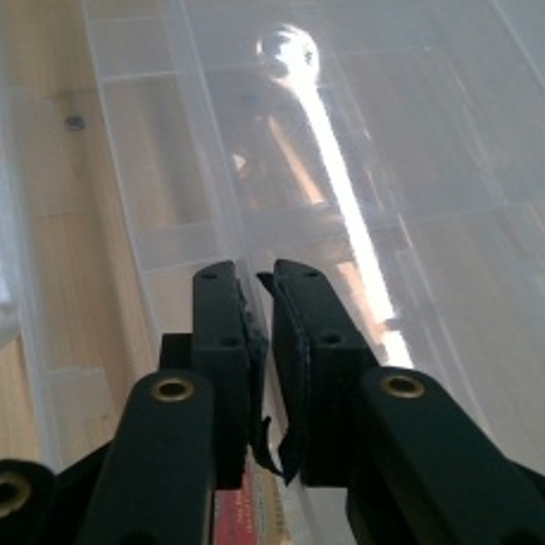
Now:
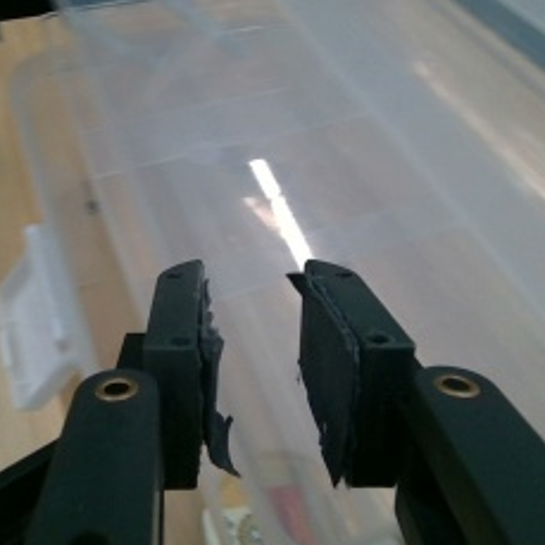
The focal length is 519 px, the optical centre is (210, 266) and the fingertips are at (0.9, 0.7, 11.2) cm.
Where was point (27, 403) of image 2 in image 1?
out of view
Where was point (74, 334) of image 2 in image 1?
[22, 294]
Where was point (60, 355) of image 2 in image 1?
[6, 317]
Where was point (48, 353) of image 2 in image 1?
out of view
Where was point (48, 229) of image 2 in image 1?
[3, 166]
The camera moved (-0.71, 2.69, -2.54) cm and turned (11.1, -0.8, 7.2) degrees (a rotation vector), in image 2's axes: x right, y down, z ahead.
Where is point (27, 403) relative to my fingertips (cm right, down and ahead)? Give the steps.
In image 1: out of view, so can't triangulate
Estimated depth ~ 22.2 cm
Right of the camera = (x - centre x) * depth / focal length = (27 - 210) * 22.2 / 519 = -7.8 cm
Down from the camera = (y - centre y) * depth / focal length = (403 - 266) * 22.2 / 519 = 5.9 cm
From the fingertips = (right, down, depth) - fingertips = (-7.8, 5.9, 22.2) - (0.9, 0.7, 11.2) = (-8.7, 5.2, 11.0) cm
Would the fingertips close on that exact spot? no
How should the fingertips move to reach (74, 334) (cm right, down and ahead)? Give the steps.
In image 1: (22, 294)
Lens distortion: small
Corrected for the turn = (22, 294) rotated by (-11.1, 0.8, -7.2) degrees = (35, 421)
Parallax in y = 421 - 334 = 87 px
Pixels from centre = 421 - 266 = 155 px
Depth = (focal length * move down - pixels from centre * move ahead) / parallax = (519 * 2.69 - 155 * (-2.54)) / 87 = (1396.11 - (-393.7)) / 87 = 1789.81 / 87 = 20.6 cm
Right of the camera = (x - centre x) * depth / focal length = (74 - 210) * 20.6 / 519 = -5.4 cm
Down from the camera = (y - centre y) * depth / focal length = (334 - 266) * 20.6 / 519 = 2.7 cm
From the fingertips = (right, down, depth) - fingertips = (-5.4, 2.7, 20.6) - (0.9, 0.7, 11.2) = (-6.3, 2.0, 9.4) cm
Would the fingertips close on that exact spot? no
